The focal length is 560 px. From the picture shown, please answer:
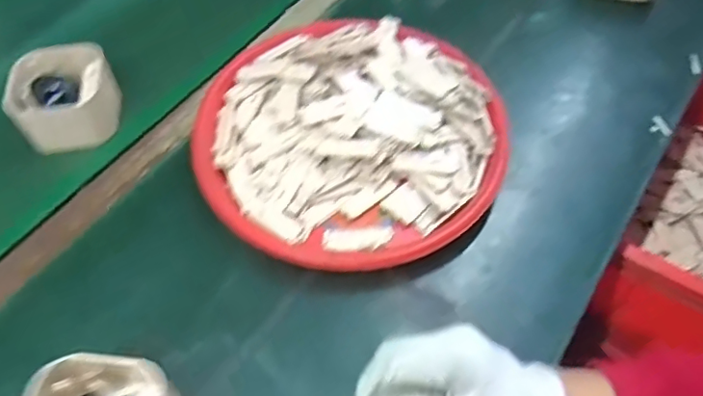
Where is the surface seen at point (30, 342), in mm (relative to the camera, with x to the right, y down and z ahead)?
(-260, 117, 452)

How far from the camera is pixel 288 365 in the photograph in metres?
0.434

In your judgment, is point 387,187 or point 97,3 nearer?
point 387,187

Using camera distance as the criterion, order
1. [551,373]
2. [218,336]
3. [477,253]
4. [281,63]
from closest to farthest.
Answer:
[551,373] < [218,336] < [477,253] < [281,63]

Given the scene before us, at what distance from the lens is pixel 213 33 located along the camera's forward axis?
765 millimetres

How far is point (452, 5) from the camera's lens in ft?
2.312

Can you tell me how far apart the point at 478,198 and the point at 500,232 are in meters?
0.045

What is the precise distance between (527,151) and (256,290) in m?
0.301

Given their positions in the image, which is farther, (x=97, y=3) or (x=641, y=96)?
(x=97, y=3)

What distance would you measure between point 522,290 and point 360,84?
24.2 cm

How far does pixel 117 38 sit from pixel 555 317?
25.98 inches

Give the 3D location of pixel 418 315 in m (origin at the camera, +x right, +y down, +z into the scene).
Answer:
(0.055, 0.096, 0.461)

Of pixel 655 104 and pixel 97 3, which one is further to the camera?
pixel 97 3

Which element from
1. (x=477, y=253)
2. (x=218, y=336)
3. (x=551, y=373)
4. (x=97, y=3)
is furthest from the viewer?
(x=97, y=3)

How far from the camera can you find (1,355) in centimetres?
44.7

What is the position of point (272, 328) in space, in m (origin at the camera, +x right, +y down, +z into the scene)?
(-0.063, 0.104, 0.449)

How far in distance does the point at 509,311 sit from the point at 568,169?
175 millimetres

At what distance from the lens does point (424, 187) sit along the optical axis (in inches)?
19.89

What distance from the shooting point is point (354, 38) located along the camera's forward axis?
58.6 cm

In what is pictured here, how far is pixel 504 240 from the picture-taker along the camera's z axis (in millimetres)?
507

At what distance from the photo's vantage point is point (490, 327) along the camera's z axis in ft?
1.486

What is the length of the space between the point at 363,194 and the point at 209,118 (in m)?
0.169

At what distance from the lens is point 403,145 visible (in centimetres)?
51.2
